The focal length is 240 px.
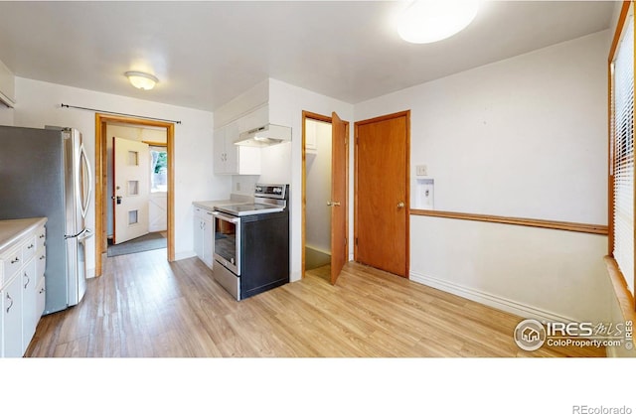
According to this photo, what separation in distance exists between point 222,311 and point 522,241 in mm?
2747

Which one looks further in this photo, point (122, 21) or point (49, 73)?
point (49, 73)

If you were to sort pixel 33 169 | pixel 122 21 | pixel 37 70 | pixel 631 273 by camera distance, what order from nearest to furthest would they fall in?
pixel 631 273
pixel 122 21
pixel 33 169
pixel 37 70

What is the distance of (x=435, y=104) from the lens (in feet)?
8.61

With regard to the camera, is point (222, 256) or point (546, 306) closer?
point (546, 306)

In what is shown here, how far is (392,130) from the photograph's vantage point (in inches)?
119

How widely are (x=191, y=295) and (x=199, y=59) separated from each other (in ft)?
7.57

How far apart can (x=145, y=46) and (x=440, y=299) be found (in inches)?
138

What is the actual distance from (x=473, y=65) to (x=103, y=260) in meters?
5.28

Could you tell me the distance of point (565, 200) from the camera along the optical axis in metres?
1.92

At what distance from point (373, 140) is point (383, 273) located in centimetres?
176

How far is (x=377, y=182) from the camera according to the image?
320 cm

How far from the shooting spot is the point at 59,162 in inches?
81.0

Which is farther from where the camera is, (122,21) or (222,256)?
(222,256)

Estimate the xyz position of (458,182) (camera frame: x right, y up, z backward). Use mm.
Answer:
(1452, 257, -2502)

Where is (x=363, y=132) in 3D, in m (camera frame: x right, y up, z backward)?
(0.63, 1.04, -3.38)

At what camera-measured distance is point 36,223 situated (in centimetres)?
181

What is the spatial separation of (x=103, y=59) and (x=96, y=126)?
119 centimetres

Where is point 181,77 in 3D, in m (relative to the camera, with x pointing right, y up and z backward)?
(-1.47, 1.39, -2.60)

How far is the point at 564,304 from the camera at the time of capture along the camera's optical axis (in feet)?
6.32

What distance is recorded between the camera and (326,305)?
7.66ft

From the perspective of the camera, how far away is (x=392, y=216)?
3.07m

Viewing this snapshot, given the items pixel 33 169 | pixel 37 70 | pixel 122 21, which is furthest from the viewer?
pixel 37 70
